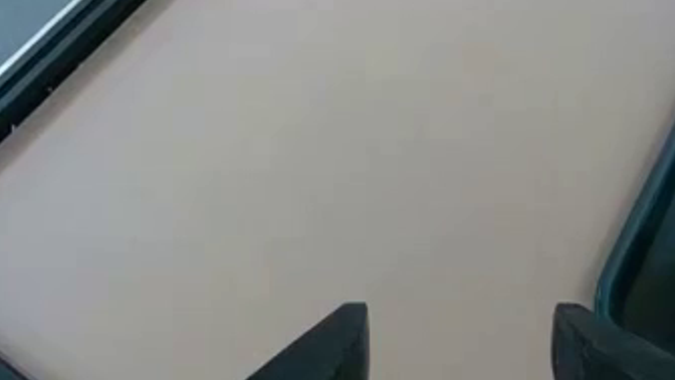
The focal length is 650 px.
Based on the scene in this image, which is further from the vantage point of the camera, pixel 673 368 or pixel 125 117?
pixel 125 117

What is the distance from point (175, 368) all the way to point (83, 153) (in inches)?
5.89

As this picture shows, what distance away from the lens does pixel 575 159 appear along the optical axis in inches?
15.67

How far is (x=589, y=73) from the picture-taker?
1.378ft

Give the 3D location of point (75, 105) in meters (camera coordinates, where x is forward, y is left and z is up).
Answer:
(0.437, 0.166, 0.053)

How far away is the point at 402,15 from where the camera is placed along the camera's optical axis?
44.7cm

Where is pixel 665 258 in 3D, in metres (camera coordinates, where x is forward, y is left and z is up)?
(0.369, -0.196, -0.041)

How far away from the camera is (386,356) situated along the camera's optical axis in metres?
0.362

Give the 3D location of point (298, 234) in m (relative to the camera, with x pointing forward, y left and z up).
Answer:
(0.393, 0.022, -0.027)

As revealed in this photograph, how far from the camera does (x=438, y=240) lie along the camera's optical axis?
1.263 ft

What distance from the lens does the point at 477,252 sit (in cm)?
38.1

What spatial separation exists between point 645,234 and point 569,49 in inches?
5.35

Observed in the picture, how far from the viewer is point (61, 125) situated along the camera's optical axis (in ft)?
1.419

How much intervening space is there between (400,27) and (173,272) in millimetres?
217

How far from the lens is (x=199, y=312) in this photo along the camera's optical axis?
1.246 feet

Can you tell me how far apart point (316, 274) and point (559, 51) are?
220 mm

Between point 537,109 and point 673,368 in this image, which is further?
point 537,109

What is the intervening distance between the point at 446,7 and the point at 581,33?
0.306ft

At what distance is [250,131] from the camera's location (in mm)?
422

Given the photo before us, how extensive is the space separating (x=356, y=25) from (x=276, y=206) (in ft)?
0.454
